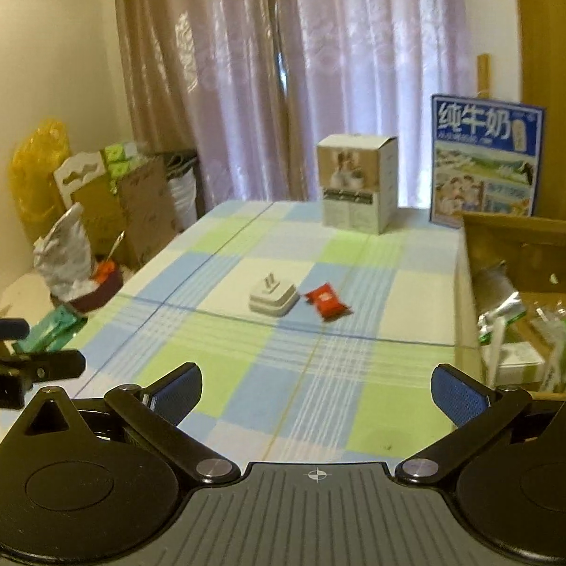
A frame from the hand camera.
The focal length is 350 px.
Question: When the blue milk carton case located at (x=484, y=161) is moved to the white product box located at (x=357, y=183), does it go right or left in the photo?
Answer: left

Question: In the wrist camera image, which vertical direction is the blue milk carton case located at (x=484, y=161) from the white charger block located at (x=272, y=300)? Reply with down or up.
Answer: up

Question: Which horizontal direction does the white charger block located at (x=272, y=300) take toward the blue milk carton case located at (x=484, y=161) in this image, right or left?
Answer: right

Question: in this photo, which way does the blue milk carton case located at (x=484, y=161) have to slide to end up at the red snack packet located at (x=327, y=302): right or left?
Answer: left

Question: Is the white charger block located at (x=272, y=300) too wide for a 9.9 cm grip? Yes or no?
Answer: no

